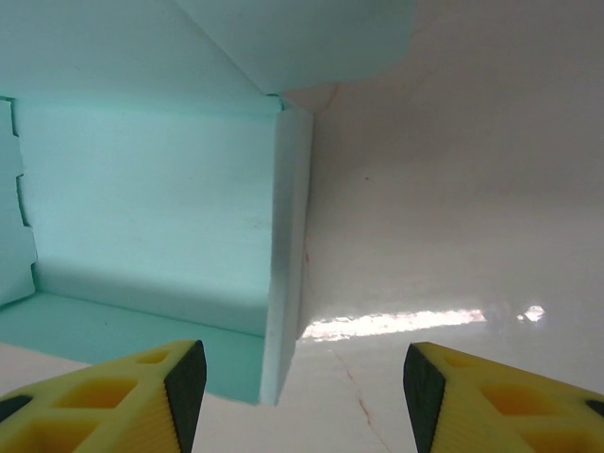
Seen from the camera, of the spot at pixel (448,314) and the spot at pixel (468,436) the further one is the spot at pixel (448,314).
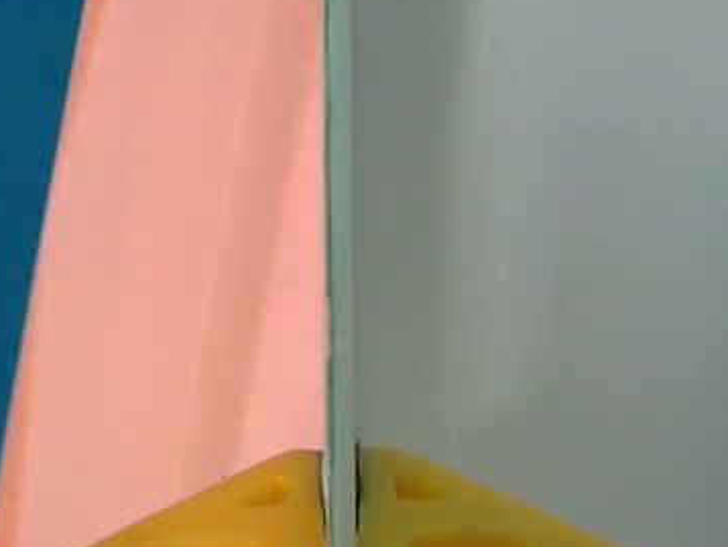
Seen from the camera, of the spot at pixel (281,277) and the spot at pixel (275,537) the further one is the spot at pixel (281,277).
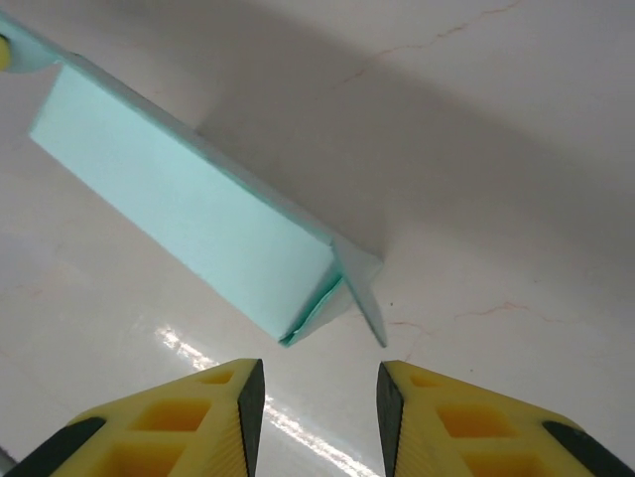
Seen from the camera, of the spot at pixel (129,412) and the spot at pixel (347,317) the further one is the spot at pixel (347,317).
